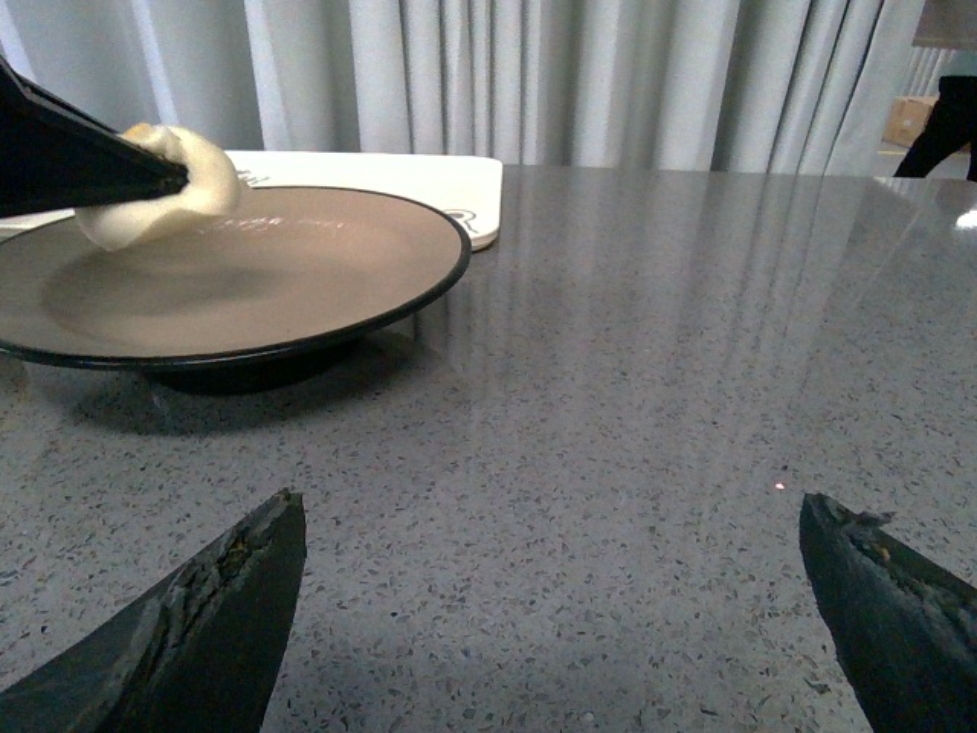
1. Give the end-effector-frame move to the bun seen at (168, 185), all three parts.
0.138 meters left, 0.014 meters up, 0.173 meters forward
2. How far should I advance the hand so its fingertips are level with the plate seen at (277, 260)?
approximately 0.262 meters
3. side-to-side offset of the plate seen at (277, 260) from fingertips
0.132 meters left
